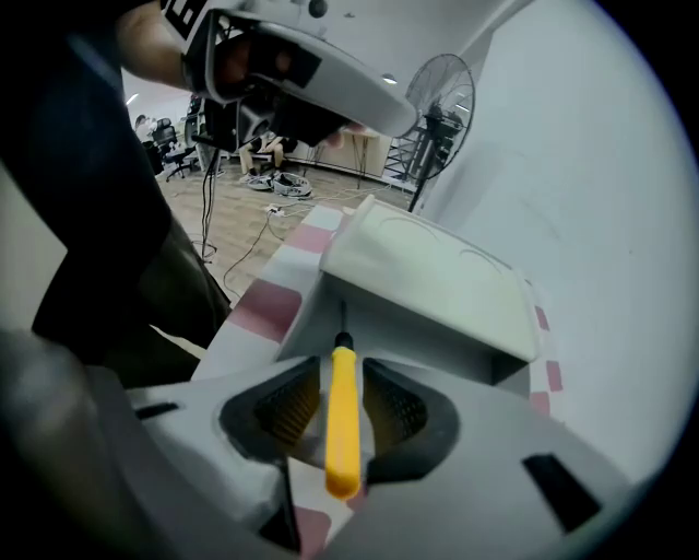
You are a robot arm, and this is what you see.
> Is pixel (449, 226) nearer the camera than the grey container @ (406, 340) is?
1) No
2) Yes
1) No
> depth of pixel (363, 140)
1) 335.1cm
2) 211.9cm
2) 211.9cm
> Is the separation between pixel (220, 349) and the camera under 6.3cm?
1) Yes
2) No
2) No
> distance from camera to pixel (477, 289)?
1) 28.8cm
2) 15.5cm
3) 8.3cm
2) 15.5cm
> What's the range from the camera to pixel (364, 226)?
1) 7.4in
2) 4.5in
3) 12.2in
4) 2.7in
1) 7.4in
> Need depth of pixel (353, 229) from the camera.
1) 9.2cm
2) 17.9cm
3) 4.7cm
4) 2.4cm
2) 17.9cm
